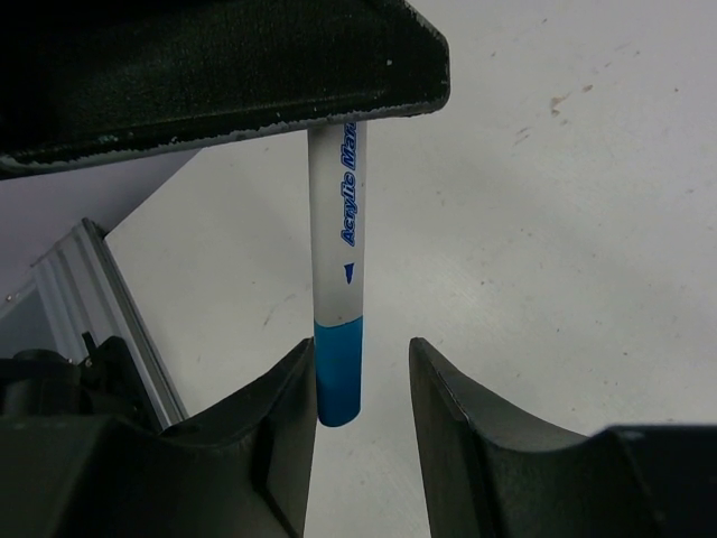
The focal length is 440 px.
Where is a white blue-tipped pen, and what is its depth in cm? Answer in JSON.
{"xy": [337, 146], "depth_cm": 8.7}
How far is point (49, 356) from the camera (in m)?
0.346
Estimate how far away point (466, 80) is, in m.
0.461
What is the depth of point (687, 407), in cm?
29.8
